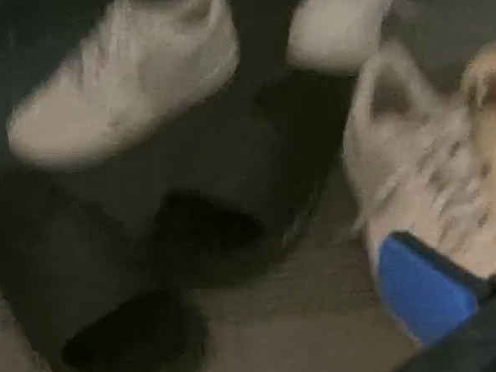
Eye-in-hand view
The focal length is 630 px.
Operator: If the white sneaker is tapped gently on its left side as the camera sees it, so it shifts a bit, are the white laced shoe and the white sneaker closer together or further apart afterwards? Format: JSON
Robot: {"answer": "closer together"}
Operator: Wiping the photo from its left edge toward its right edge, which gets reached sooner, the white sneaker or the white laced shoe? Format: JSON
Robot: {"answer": "the white sneaker"}
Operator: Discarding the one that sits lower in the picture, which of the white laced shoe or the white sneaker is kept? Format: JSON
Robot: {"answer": "the white sneaker"}
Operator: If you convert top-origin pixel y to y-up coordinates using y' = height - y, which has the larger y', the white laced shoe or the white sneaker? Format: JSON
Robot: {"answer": "the white sneaker"}
